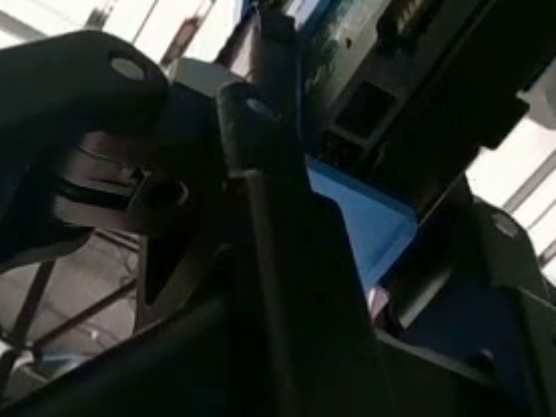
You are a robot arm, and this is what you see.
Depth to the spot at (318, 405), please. Somewhere near 7.1 cm.
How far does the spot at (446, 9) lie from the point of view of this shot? It's roughly 11.6 cm from the lens.
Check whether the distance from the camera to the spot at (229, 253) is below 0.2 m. yes
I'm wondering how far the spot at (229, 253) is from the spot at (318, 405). About 2.6 cm.
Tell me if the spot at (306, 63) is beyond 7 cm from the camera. yes
